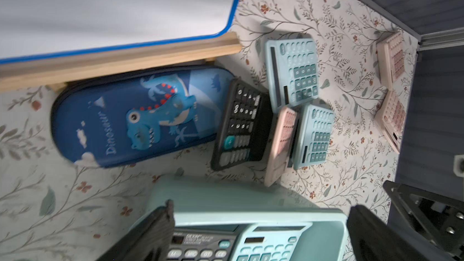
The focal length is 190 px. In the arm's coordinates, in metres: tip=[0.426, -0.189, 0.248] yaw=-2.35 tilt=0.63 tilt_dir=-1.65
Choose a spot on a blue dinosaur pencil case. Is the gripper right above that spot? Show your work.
Blue dinosaur pencil case: pixel (126, 118)
Where the gripper would land: (190, 137)
Error right in the image ≈ -0.073 m
Error up in the image ≈ 0.030 m
Image right, in the arm's axes = (cos(yaw), sin(yaw)) = (cos(-2.35), sin(-2.35)) = (-0.703, -0.711)
Image up, in the arm's axes = (-sin(yaw), cos(yaw)) = (0.711, -0.703)
Move = error right × image right + error up × image up = -0.073 × (-0.703, -0.711) + 0.030 × (0.711, -0.703) = (0.073, 0.031) m
Target = tip + move = (0.426, -0.189) + (0.073, 0.031) = (0.499, -0.158) m
Length of the move = √(0.073² + 0.031²) = 0.079 m
Lined up (within 0.02 m)? 0.079 ≥ 0.02, so no
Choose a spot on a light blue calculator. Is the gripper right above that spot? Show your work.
Light blue calculator: pixel (266, 242)
Where the gripper would land: (190, 137)
Error right in the image ≈ 0.105 m
Error up in the image ≈ -0.166 m
Image right, in the arm's axes = (cos(yaw), sin(yaw)) = (cos(-2.35), sin(-2.35)) = (-0.703, -0.711)
Image up, in the arm's axes = (-sin(yaw), cos(yaw)) = (0.711, -0.703)
Move = error right × image right + error up × image up = 0.105 × (-0.703, -0.711) + (-0.166) × (0.711, -0.703) = (-0.192, 0.042) m
Target = tip + move = (0.426, -0.189) + (-0.192, 0.042) = (0.234, -0.147) m
Length of the move = √((-0.192)² + 0.042²) = 0.197 m
Lined up (within 0.02 m)? 0.197 ≥ 0.02, so no
